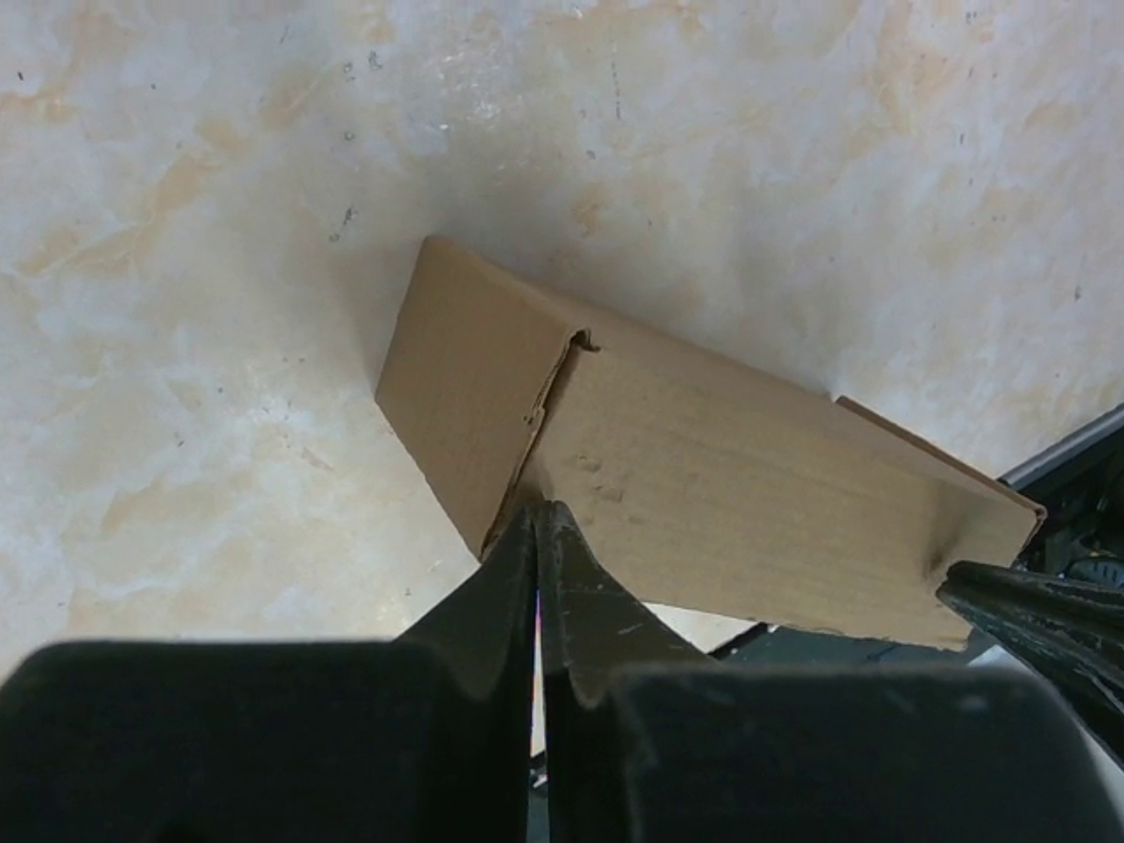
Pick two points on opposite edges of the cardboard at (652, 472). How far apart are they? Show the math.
Actual size ≈ 16.6 cm
Endpoints: (386, 367), (934, 584)
Size in the image = √((934 - 386)² + (584 - 367)²) = 589 px
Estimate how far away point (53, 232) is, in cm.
17.5
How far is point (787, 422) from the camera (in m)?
0.170
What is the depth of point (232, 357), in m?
0.203
